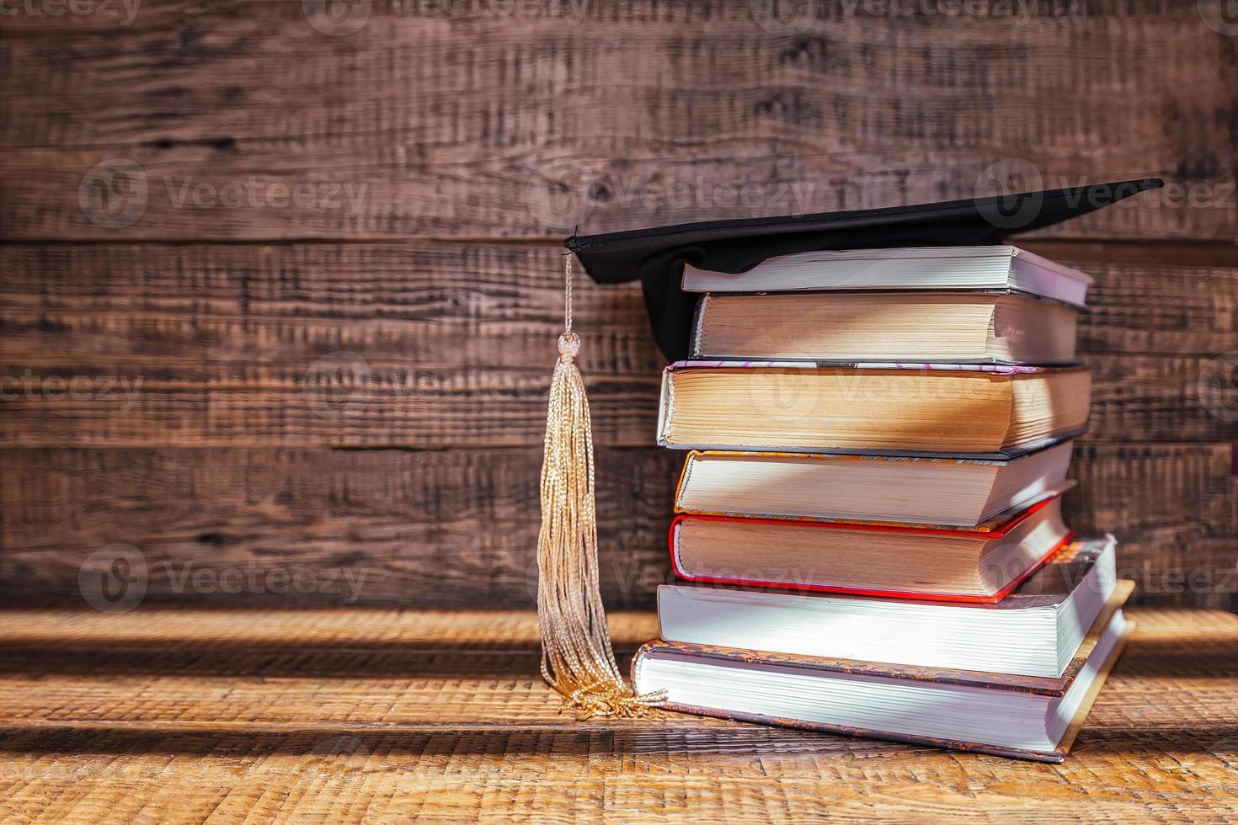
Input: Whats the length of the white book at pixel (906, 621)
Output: Approximately 21.2 cm.
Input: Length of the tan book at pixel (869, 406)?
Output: Approximately 20.7 cm.
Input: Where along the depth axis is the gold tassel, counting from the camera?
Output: Approximately 69.2 cm.
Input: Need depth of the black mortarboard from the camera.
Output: Approximately 63.0 cm.
